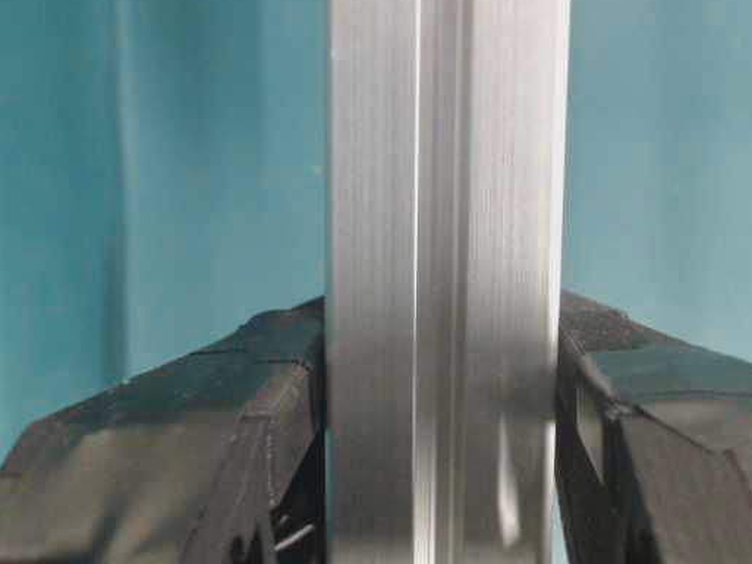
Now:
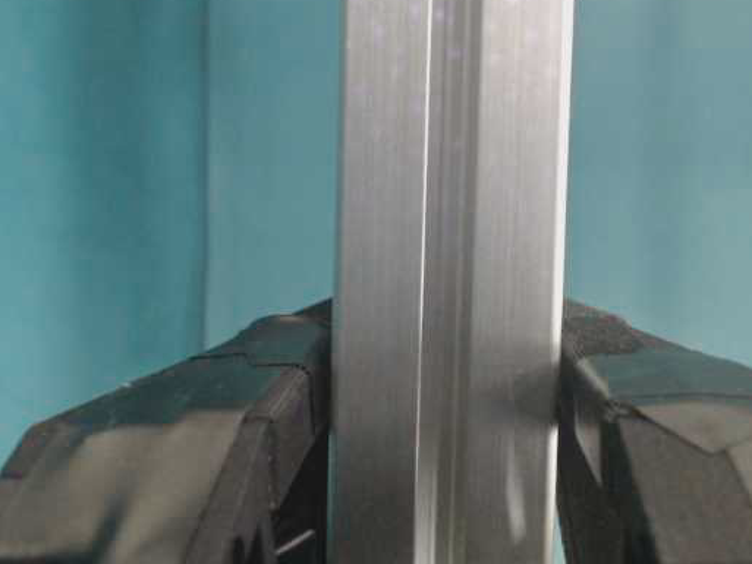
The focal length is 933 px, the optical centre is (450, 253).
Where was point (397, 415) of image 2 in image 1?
moved
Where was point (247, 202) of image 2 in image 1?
[175, 150]
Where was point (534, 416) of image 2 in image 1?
moved
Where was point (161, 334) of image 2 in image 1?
[74, 313]
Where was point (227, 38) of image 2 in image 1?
out of view
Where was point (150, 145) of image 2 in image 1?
[47, 81]
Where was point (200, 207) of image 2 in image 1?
[118, 156]
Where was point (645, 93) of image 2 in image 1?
[662, 4]
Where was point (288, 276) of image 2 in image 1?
[228, 238]
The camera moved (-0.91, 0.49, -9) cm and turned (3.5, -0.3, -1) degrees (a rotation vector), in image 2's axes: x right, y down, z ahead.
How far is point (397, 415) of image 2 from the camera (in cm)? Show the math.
Same point in image 1: it moved, so can't triangulate
Depth ≈ 11.7 cm
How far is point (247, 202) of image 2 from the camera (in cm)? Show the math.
Same point in image 1: (175, 150)
Lens distortion: small
Without the rotation = (175, 150) rotated by (-3.5, 0.3, 1) degrees = (183, 203)
Disparity in x = 183 - 247 = -64 px
Pixels from centre = 183 - 450 = -267 px
Depth = (focal length × move right - pixels from centre × move ahead) / disparity = (933 × (-0.91) - (-267) × (-9)) / (-64) = (-849.03 - 2403) / (-64) = -3252.03 / (-64) = 50.8 cm
